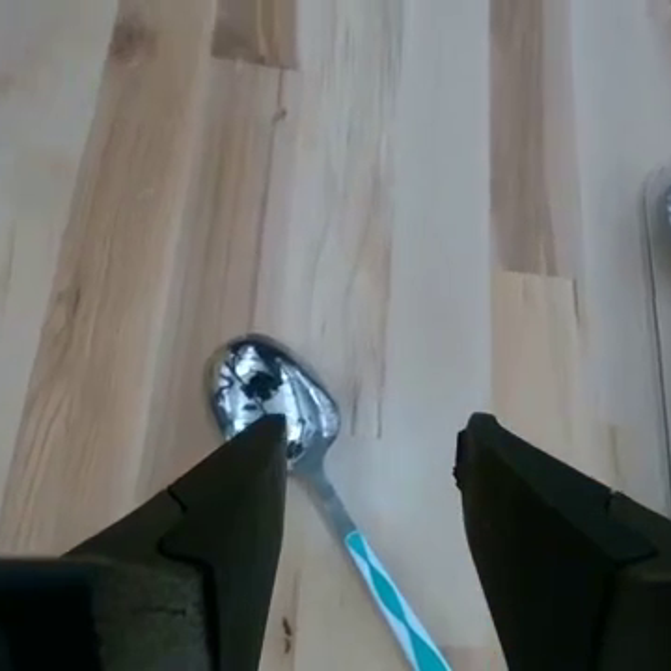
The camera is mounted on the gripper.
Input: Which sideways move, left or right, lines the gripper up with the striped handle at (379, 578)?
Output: Right
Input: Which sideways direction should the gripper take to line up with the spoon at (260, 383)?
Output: Left
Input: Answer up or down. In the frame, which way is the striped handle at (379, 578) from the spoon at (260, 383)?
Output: Down
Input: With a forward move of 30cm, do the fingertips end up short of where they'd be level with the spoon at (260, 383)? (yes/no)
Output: No
